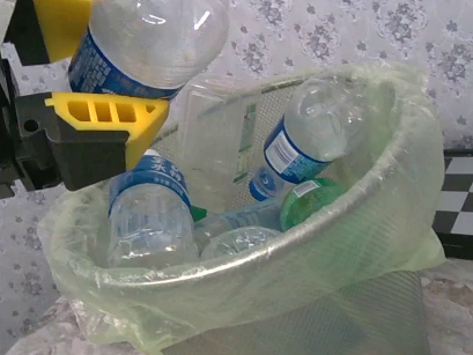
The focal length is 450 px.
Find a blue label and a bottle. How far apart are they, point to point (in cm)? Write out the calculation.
Blue label: at (154, 169), depth ≈ 34.7 cm
Bottle: at (156, 30), depth ≈ 20.2 cm
Offset in the image plane ≈ 4.6 cm
Depth offset = 34.7 - 20.2 = 14.5 cm
Distance = sqrt(offset in the image plane^2 + depth offset^2) = sqrt(4.6^2 + 14.5^2) = 15.2 cm
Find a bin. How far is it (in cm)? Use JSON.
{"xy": [295, 333], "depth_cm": 26.6}
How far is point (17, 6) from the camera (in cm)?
21.9
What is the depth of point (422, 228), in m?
0.267
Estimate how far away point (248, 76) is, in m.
0.752
